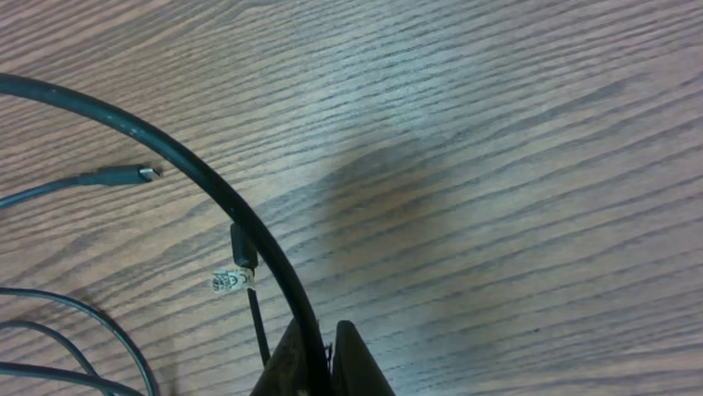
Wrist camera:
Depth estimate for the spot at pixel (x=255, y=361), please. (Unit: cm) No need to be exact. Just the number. 21
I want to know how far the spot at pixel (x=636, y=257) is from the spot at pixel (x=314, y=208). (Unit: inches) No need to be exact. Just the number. 6
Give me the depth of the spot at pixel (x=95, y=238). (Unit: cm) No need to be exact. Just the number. 21
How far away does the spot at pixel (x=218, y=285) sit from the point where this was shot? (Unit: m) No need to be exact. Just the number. 0.21
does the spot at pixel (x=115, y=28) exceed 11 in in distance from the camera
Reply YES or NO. NO
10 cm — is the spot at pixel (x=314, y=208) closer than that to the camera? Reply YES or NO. NO
